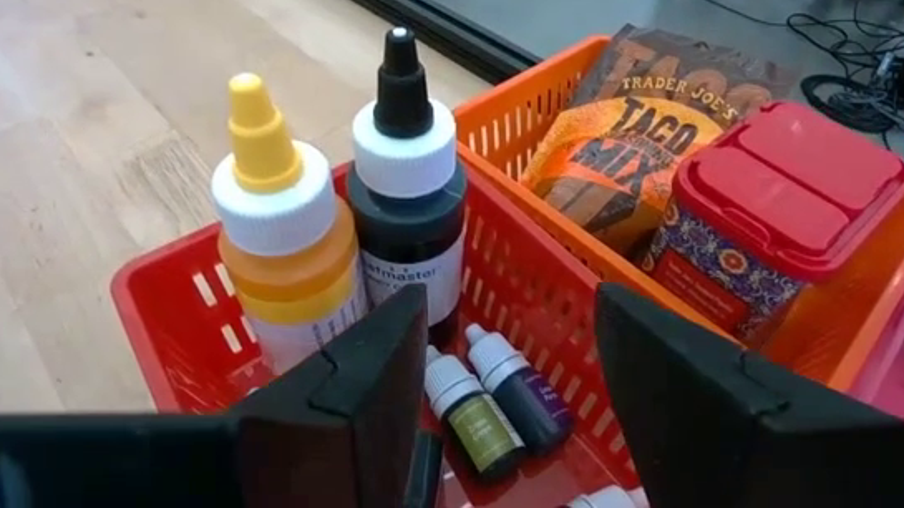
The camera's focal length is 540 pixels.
If the camera were level and pointing due north, would the taco mix packet at (654, 128) be toward the east or west?
Answer: East
Reading the picture upward from its lower edge, which comes last, the dark bottle at (407, 210) or the taco mix packet at (654, 128)?
Answer: The taco mix packet
Measuring how far the yellow dropper bottle at (281, 249) is from the taco mix packet at (654, 128), with the tape's end hooked on the yellow dropper bottle at (281, 249), which way does the tape run across the photo: left or right?
Answer: Right
Should an alarm that triggers when the yellow dropper bottle at (281, 249) is left of the gripper in the camera view stay silent?
Answer: No
